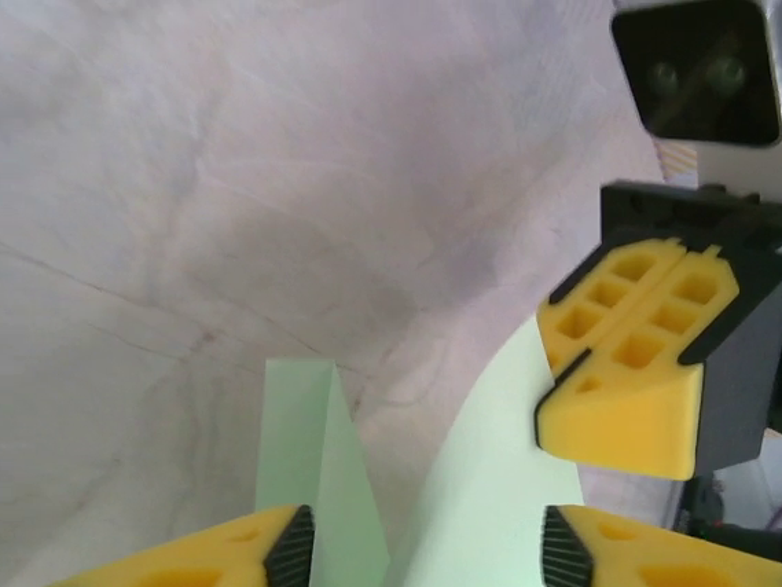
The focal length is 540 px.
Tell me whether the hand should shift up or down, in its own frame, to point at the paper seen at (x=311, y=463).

down

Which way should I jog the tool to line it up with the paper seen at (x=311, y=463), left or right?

left

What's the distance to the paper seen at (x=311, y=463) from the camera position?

around 0.156 m

